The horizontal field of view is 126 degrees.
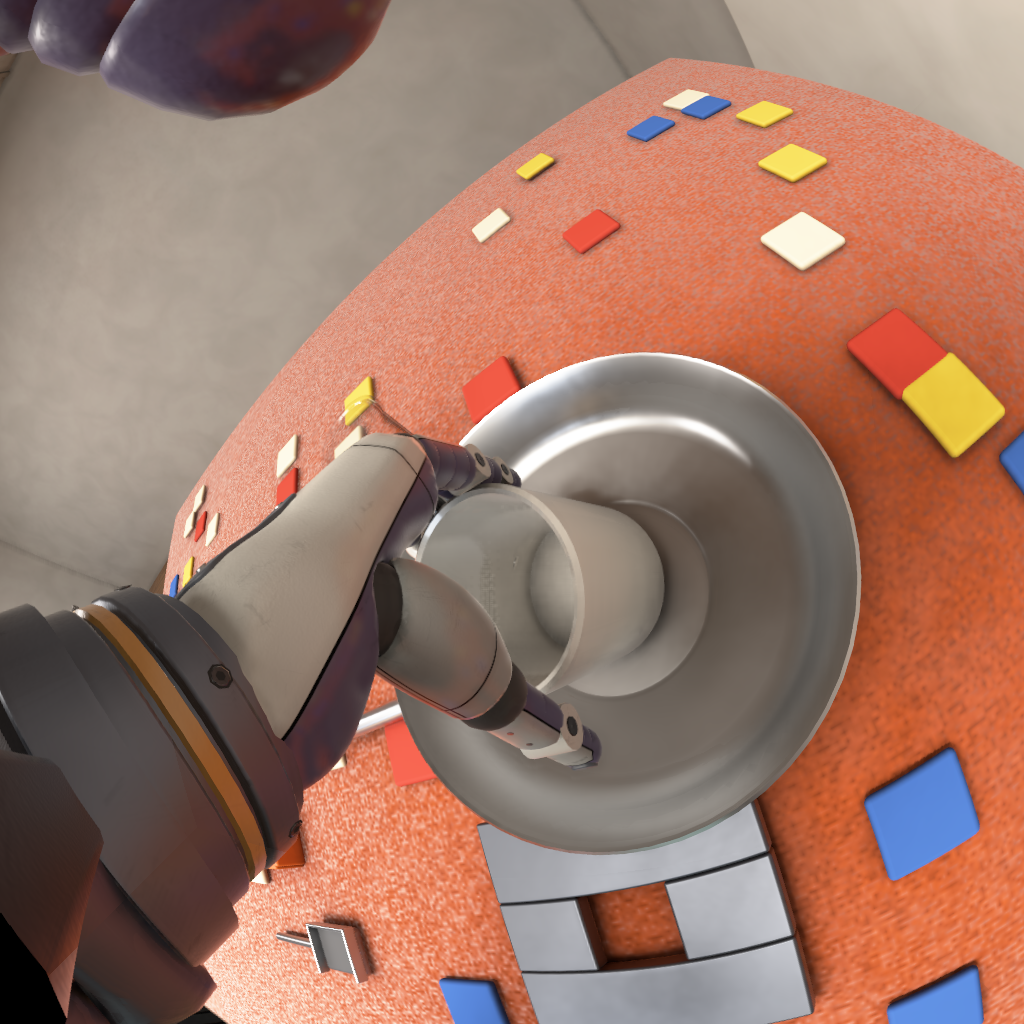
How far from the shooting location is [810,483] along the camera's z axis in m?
0.18

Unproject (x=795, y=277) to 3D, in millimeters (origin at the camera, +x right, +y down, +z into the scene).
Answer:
(198, -164, 255)

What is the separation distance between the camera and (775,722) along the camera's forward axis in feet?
0.52

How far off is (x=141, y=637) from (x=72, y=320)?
349.6 centimetres

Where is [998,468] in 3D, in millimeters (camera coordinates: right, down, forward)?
(252, -23, 146)

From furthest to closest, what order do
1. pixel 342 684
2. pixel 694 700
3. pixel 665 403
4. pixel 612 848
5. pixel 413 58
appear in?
1. pixel 413 58
2. pixel 665 403
3. pixel 694 700
4. pixel 612 848
5. pixel 342 684

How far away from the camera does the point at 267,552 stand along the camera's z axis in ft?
0.26

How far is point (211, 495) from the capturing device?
0.82m

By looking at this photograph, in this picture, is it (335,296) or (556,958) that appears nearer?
(556,958)

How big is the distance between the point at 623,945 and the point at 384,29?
9.549 feet

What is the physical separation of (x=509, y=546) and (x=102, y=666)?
0.21 meters

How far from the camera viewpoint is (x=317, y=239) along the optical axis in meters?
2.18

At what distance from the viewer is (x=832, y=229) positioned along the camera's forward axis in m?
0.24

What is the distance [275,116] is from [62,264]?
1570 mm

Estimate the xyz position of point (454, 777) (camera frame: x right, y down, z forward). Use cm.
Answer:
(-3.0, 14.0, 21.7)

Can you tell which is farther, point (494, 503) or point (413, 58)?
point (413, 58)

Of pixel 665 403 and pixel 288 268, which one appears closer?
pixel 665 403

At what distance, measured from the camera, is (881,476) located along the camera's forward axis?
0.622ft

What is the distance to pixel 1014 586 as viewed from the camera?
12.7cm

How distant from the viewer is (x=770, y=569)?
0.653 ft

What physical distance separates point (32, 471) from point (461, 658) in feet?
15.37

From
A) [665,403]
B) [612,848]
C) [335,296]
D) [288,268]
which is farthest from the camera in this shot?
[335,296]

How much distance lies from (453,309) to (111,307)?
117.69 inches
